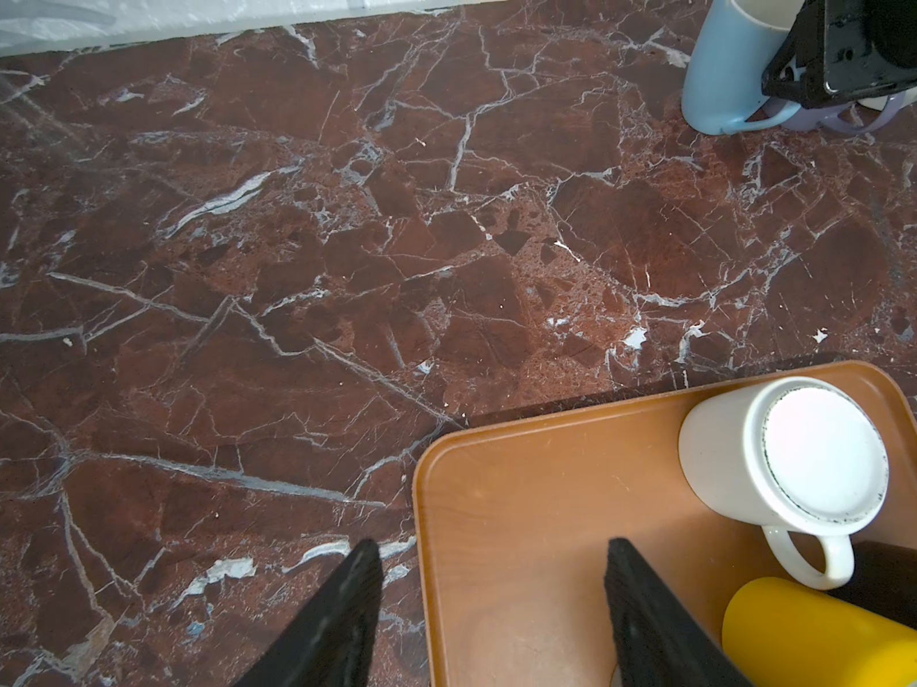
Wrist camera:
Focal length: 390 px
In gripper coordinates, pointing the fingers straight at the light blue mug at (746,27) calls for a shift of 18.7 cm to the right and 15.4 cm up.
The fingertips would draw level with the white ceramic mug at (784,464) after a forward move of 9.9 cm.
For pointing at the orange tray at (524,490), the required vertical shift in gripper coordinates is down.
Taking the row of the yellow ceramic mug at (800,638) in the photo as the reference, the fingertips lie above it.
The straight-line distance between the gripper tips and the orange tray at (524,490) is 19.6 cm.
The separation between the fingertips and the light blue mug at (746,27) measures 37.2 cm.
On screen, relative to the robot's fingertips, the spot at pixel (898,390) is higher.
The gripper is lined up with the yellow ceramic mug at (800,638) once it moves 16.8 cm to the right and 14.1 cm down.
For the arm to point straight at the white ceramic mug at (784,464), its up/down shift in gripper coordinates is 6.4 cm down.
